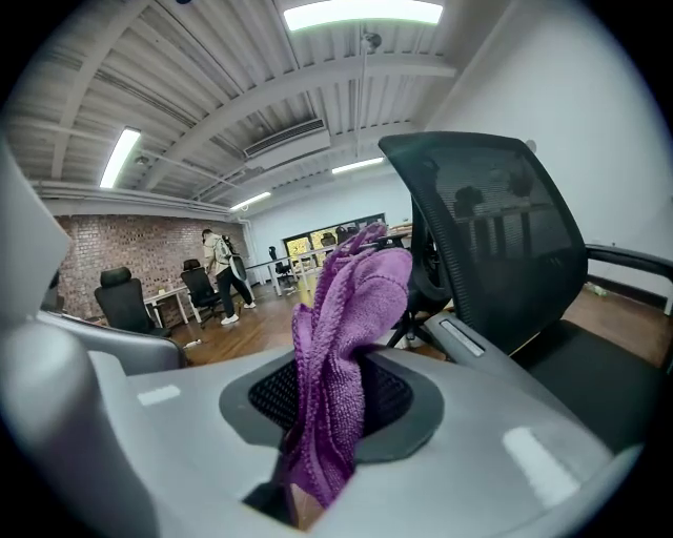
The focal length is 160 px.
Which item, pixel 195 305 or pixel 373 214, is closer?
pixel 195 305

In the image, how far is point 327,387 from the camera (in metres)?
0.066

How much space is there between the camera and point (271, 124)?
6.604ft

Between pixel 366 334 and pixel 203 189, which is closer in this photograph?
pixel 366 334

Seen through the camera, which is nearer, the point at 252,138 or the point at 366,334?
the point at 366,334

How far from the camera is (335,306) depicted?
78mm

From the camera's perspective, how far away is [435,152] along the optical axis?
23.0 cm

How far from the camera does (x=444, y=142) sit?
0.238 m

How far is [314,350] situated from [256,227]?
224.24 inches

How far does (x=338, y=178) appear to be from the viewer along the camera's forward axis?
4.111m

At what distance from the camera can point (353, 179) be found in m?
4.056

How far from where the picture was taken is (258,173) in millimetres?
2981

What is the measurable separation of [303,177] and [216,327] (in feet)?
14.043

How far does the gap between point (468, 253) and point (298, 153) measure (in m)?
3.347

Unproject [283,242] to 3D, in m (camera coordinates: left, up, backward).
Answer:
(1.621, 0.779, -5.087)

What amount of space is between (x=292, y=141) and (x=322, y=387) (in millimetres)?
3129

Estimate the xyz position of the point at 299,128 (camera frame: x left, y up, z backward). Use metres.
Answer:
(0.529, 2.180, -2.035)
